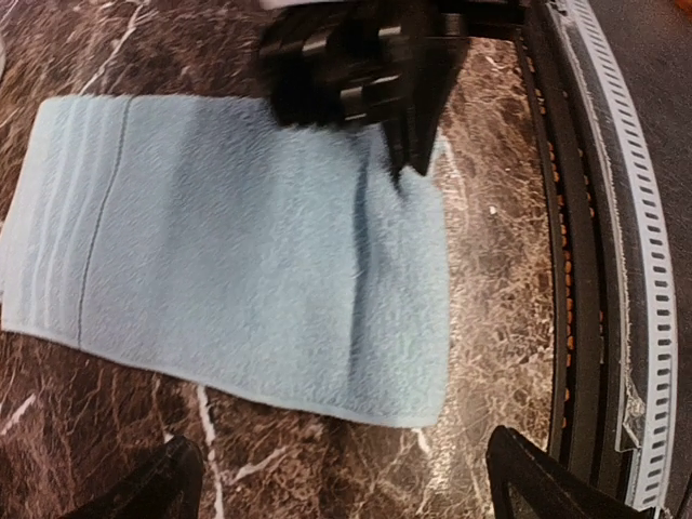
Prompt: Looking at this photo, what's the depth of the point at (48, 324) in centimeters?
Response: 18

Prompt: How far off is the point at (208, 194) from whoever took this picture in centimeters?
Response: 20

Prompt: Find the depth of the point at (211, 464). Give it in centimeters.
Response: 17

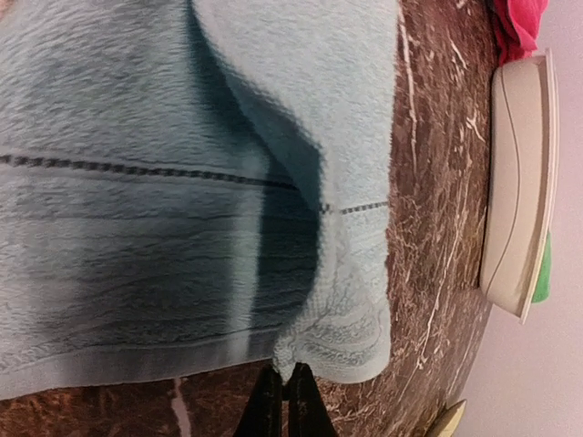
Prompt: Looking at this photo, what's the depth of the point at (540, 202) in centimeters?
Response: 25

Prompt: How far off is the point at (155, 85) from whoever took this picture in centimeters?
Response: 7

Prompt: Find the depth of the point at (115, 339). Give it in centimeters.
Response: 8

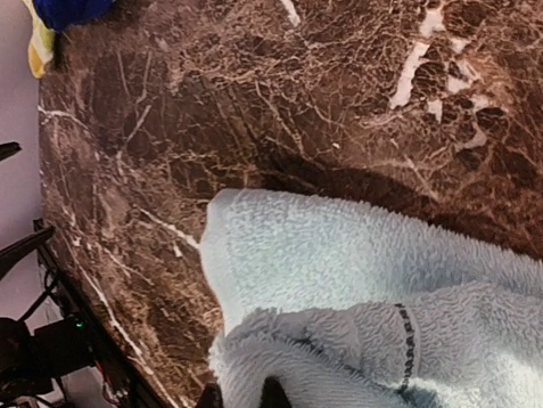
Prompt: Looking at this photo, what's the depth of the point at (42, 348) in centimeters?
Response: 35

Prompt: How far off is the point at (541, 352) from whoever took this picture in centimeters?
Response: 9

Prompt: Find the depth of the point at (321, 285). Give it in centimeters.
Response: 15

